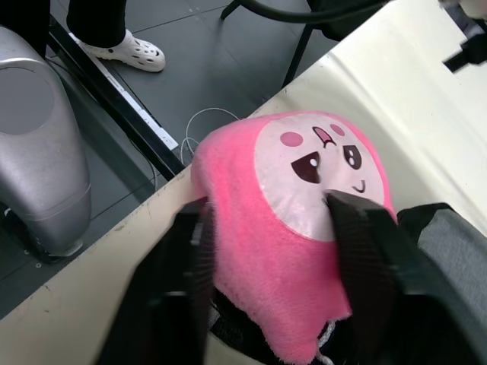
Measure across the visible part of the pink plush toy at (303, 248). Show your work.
Physical size ≈ 8.0 cm
Edges: (277, 114), (320, 329)
Size in pixels = √((320 - 277)² + (329 - 114)²) = 219 px
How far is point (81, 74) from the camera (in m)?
0.895
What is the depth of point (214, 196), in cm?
9.6
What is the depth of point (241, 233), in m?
0.089
